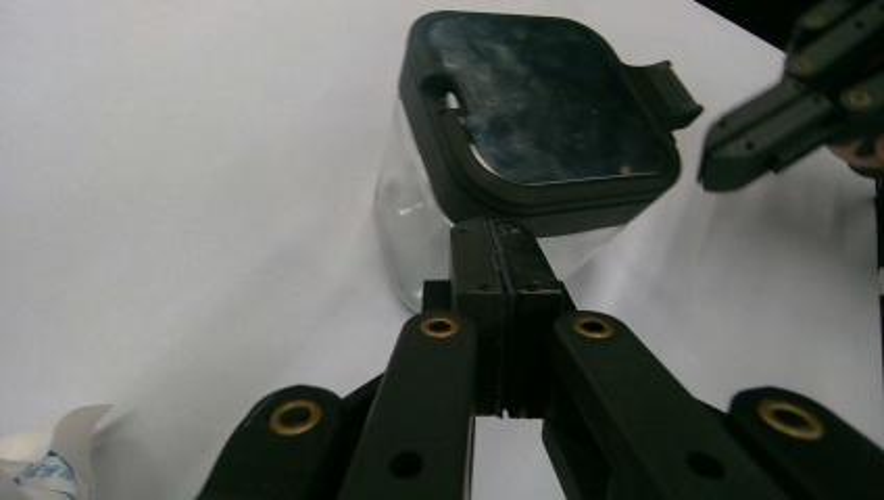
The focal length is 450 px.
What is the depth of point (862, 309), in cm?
25.1
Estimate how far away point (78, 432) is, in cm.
11.6
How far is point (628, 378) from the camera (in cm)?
6.2
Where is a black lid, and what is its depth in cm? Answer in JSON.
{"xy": [541, 119], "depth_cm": 12.8}
